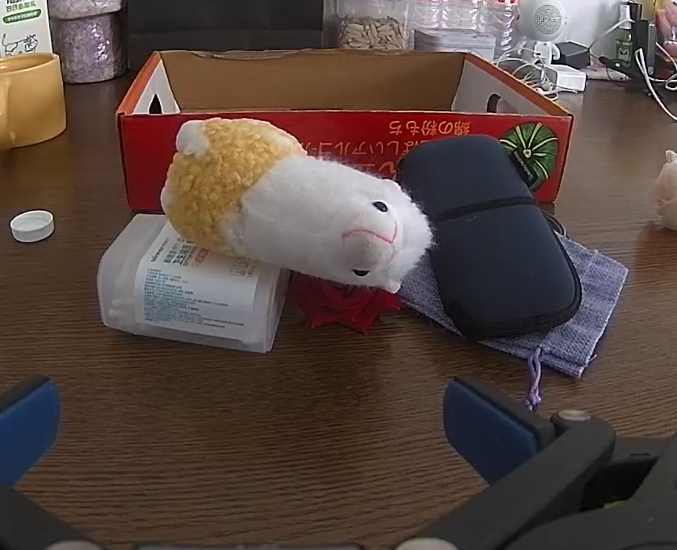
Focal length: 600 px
**Question:** So how far is the surface at column 660, row 316 from the surface at column 204, row 364? (Unit: cm)
**Answer:** 26.3

**Question:** So how far is the surface at column 586, row 161 from the surface at column 146, row 436? (Unit: cm)
**Answer:** 47.8

**Question:** So how far is the surface at column 273, row 76 from the surface at column 657, row 41? (Unit: cm)
**Answer:** 73.8

**Question:** How far away does the surface at column 660, row 316 sit from the point where this was shot? (Unit: cm)
**Answer:** 32.8

